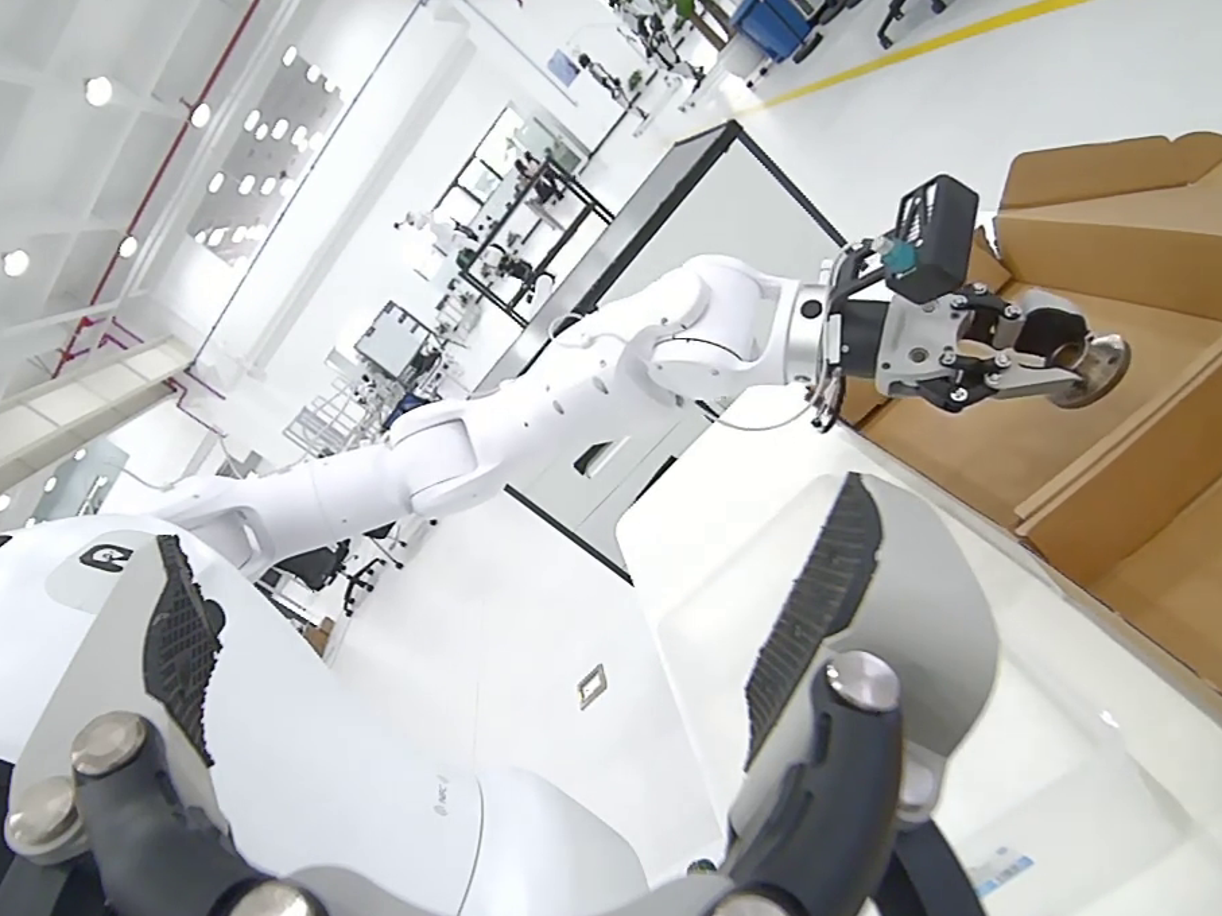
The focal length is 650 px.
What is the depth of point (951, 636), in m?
0.076
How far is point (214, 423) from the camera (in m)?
6.072
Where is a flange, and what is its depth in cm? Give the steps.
Position in the image: (1098, 363)
Opposite edges: (1070, 408), (1121, 337)
Size in pixels = √((1121 - 1070)² + (408 - 337)²) = 87 px
Physical size ≈ 5.3 cm
Distance = focal length · physical size / size in pixels = 650 · 5.3 / 87 = 39.6 cm
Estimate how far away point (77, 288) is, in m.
5.690
